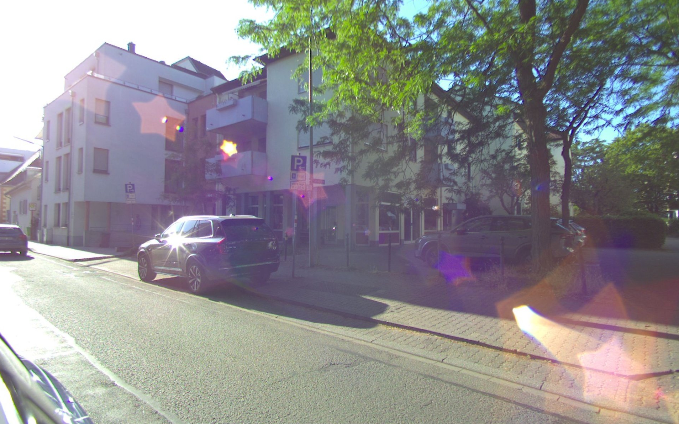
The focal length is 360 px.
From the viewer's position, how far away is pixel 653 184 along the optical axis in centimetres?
4369

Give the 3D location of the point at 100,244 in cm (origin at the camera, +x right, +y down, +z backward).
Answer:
(-1452, 194, -2139)

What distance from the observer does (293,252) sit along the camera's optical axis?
1486 centimetres

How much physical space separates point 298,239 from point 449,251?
8737mm

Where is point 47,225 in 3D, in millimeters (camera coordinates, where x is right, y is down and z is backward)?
(-20959, 954, -25154)

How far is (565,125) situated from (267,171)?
1316 centimetres

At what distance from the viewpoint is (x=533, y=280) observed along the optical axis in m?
7.89

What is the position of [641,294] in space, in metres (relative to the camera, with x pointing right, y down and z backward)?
(6.11, 1.62, -7.28)

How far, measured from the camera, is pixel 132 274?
1133 centimetres

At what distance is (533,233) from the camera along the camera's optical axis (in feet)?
27.6

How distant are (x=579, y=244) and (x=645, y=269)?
264 inches

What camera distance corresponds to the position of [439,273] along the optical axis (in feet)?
33.3

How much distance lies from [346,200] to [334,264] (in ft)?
22.0

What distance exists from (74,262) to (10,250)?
3708 millimetres

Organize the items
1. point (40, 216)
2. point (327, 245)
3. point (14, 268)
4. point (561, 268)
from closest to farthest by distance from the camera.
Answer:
1. point (561, 268)
2. point (14, 268)
3. point (327, 245)
4. point (40, 216)

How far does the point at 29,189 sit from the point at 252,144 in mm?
23437

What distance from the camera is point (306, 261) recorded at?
1300cm

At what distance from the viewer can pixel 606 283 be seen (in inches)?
280

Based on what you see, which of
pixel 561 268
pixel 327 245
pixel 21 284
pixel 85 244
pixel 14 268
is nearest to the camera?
pixel 561 268

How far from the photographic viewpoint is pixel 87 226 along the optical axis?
2092 cm

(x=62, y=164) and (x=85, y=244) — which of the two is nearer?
(x=85, y=244)

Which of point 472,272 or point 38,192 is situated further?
point 38,192

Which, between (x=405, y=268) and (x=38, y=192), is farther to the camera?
(x=38, y=192)
